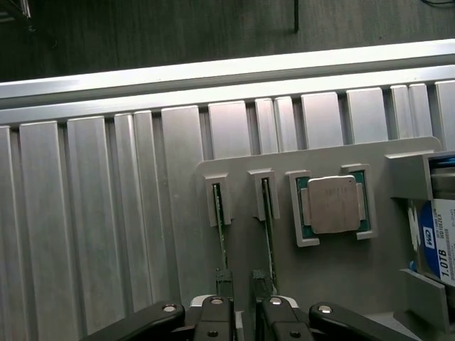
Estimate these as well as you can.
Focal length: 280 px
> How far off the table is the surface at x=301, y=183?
About 0.8 inches.
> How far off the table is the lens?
About 9.3 inches.
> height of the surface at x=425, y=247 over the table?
About 1.2 inches.
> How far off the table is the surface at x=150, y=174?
About 0.0 inches.
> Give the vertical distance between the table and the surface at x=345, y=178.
About 0.9 inches.
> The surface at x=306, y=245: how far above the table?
About 0.8 inches.
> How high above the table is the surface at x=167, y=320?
About 5.5 inches.
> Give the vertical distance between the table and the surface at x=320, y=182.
About 0.9 inches.
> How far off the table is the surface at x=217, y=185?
About 1.2 inches.
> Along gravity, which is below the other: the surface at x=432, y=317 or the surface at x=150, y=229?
The surface at x=150, y=229.
